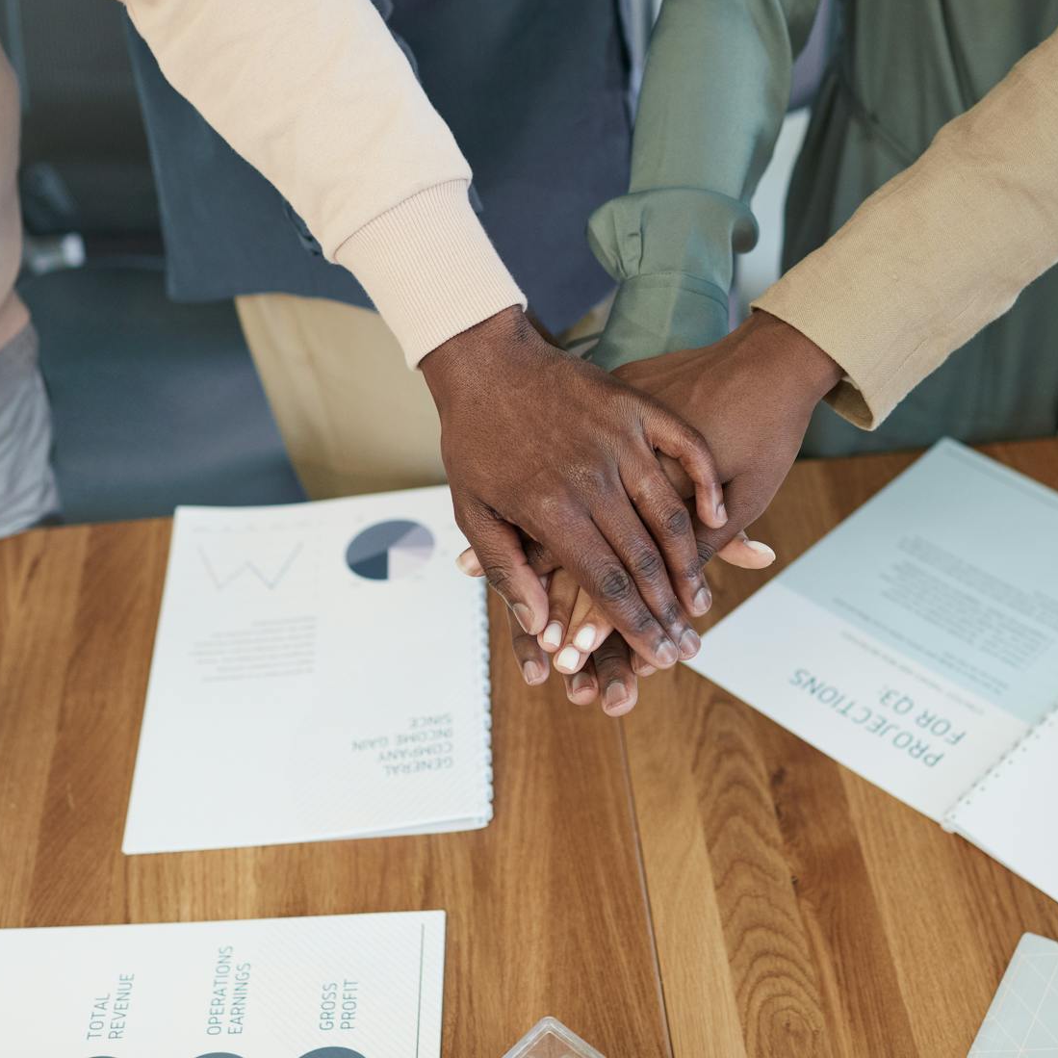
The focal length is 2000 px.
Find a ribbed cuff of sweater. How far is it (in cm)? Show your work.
Pixel: (428, 268)
Edges: (377, 218), (484, 318)
Span in the image = sqrt((484 - 377)^2 + (318 - 218)^2) = 146 px
Real span ≈ 7.6 cm
Depth = focal length * real span / span in the image = 2000 * 7.6 / 146 = 104.1 cm
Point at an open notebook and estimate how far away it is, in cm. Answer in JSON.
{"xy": [1019, 702], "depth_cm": 105.7}
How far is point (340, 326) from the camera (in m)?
1.403
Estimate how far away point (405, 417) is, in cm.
143.1
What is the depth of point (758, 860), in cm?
98.9
